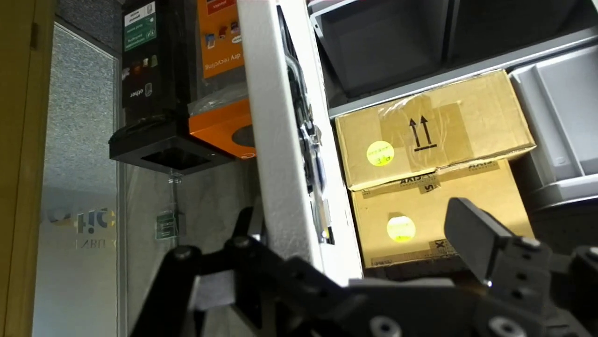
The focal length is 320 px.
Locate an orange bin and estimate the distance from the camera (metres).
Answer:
(222, 65), 0.933 metres

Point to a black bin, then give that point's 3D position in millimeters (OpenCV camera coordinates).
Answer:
(163, 88), at (-400, -243, 981)

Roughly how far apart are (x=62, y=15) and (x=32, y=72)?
0.39 m

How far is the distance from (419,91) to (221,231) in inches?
31.83

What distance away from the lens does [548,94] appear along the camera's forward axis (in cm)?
69.4

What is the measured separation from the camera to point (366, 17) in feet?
4.79

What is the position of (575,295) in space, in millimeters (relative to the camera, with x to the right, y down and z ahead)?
(91, 41, 104)

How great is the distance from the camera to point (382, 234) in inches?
30.81

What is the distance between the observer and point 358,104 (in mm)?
831

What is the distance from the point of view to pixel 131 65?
1.06m

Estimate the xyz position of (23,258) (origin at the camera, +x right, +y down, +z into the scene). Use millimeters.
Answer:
(-746, 249, 884)

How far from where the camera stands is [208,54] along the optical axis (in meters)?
0.96

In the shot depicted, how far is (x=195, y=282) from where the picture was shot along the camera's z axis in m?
0.09

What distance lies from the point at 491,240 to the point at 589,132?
758mm

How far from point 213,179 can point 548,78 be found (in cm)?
103.8

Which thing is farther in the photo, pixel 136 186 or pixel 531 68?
pixel 136 186

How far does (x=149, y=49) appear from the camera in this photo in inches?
41.16

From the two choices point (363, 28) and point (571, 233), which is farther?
point (363, 28)

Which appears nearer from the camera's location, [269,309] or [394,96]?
[269,309]
